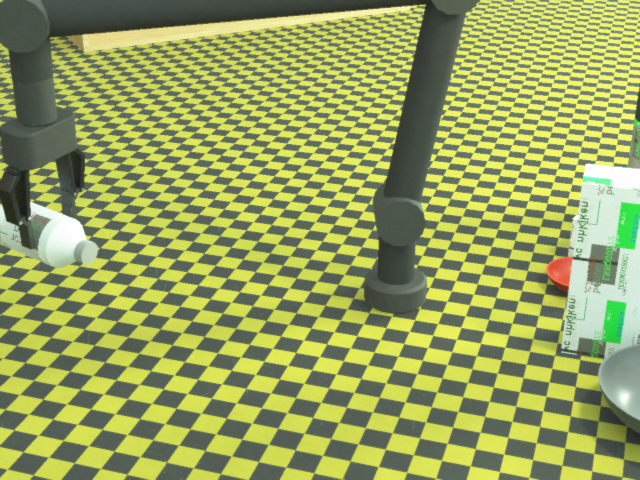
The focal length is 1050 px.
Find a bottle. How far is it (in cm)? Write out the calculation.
Position in the image: (50, 238)
Endpoints: (37, 259), (56, 212)
Apparent size = √((56 − 37)² + (259 − 212)²) = 51 px
Actual size ≈ 6.5 cm
Distance = focal length × actual size ÷ apparent size = 1050 × 6.5 ÷ 51 = 133.8 cm
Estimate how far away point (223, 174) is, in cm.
180.3
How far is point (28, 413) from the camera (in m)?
1.181
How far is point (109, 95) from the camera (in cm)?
217.7
